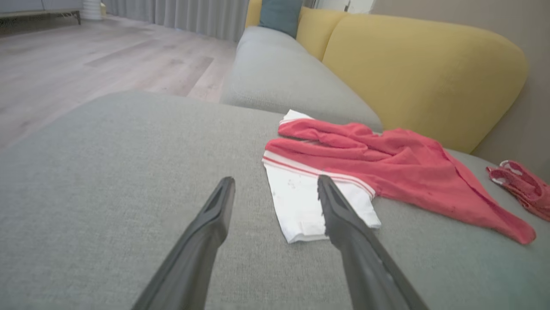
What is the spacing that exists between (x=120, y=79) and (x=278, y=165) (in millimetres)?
1499

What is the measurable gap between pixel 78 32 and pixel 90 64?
1.01 meters

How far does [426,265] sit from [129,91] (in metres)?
0.57

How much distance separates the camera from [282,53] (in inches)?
46.06

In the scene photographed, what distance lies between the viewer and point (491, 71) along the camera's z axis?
55.7 centimetres

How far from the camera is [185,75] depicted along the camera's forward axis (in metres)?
1.60

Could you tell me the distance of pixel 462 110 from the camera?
624 mm

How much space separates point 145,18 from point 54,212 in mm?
3998

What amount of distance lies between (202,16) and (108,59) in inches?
83.20

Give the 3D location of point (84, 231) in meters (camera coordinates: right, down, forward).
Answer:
(-0.166, 0.059, 0.177)

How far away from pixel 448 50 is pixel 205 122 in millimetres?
716

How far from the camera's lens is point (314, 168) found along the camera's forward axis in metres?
0.30

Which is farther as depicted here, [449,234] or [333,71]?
[333,71]

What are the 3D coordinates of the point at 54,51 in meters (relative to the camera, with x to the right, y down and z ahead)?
(-1.615, -0.831, 1.433)

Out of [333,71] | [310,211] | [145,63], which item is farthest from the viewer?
[145,63]

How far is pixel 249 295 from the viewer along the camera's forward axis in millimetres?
172

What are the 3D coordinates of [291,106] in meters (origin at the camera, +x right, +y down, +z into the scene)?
(0.052, -0.176, 0.644)

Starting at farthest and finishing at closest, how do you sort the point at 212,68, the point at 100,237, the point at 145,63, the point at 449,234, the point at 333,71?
1. the point at 212,68
2. the point at 145,63
3. the point at 333,71
4. the point at 449,234
5. the point at 100,237

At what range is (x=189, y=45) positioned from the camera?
2.40 metres

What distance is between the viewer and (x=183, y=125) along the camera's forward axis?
0.33m

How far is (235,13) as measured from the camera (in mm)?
3090

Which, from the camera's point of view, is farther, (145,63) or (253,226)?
(145,63)
